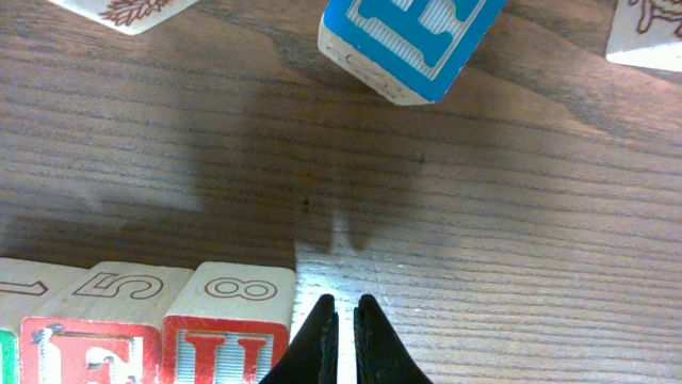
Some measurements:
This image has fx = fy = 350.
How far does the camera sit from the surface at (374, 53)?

0.071 m, roughly.

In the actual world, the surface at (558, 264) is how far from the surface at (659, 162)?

roughly 0.047 m

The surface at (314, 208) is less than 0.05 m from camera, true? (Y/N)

N

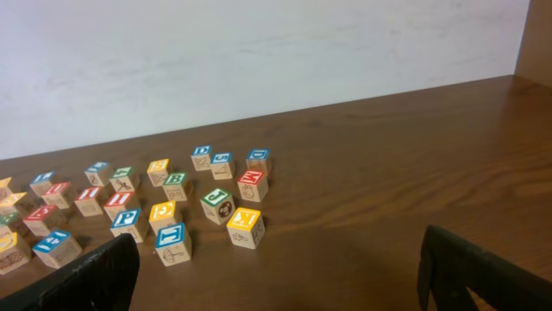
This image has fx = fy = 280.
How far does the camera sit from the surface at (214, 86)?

0.584 m, roughly.

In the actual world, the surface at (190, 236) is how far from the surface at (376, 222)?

roughly 0.220 m

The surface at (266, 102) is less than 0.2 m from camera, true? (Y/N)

N

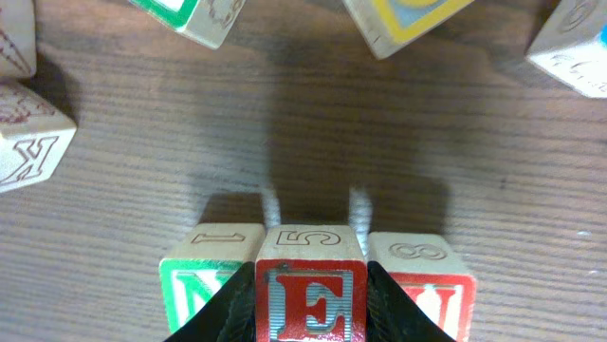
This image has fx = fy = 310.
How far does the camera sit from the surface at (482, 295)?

0.128 m, roughly.

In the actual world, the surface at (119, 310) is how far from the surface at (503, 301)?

roughly 0.170 m

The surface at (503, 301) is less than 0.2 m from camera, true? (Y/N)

Y

